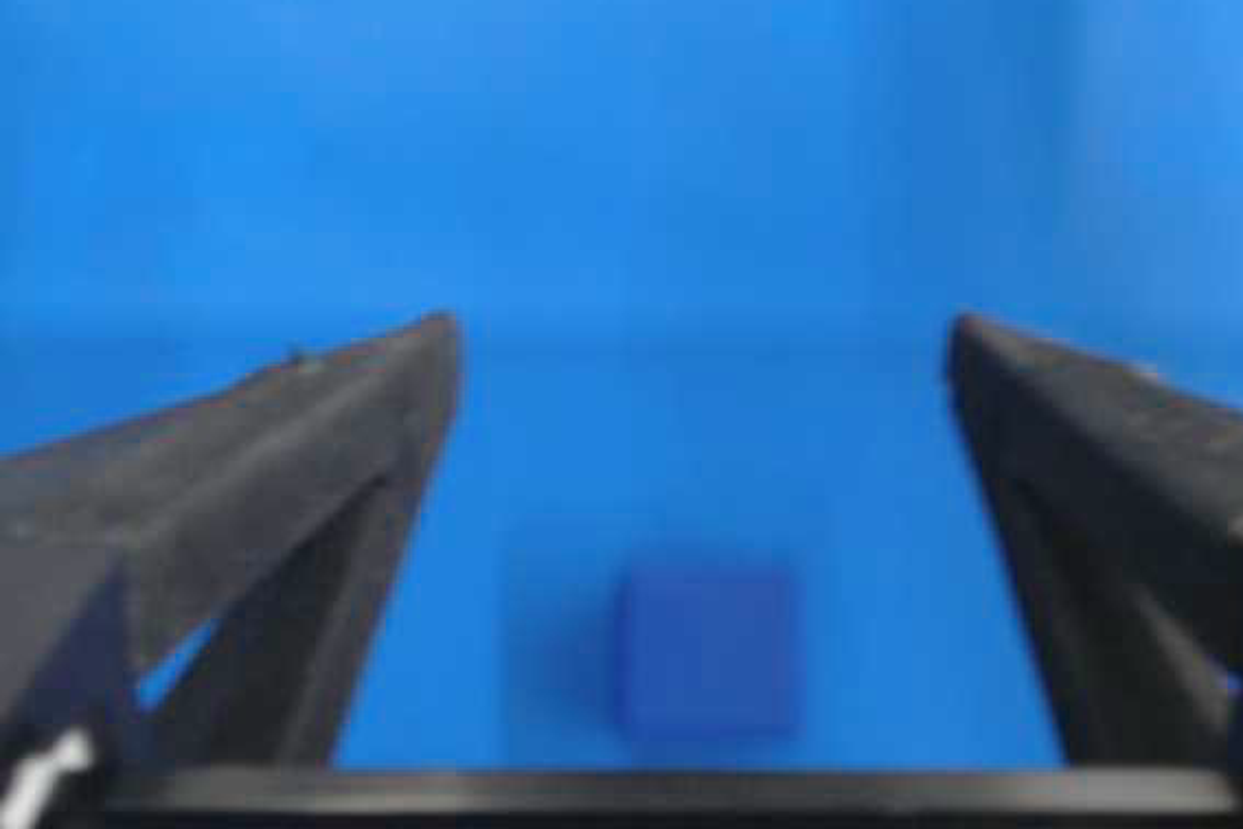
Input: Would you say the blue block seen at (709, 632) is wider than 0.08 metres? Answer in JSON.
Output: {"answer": false}
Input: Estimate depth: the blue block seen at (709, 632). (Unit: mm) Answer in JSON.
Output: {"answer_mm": 289}
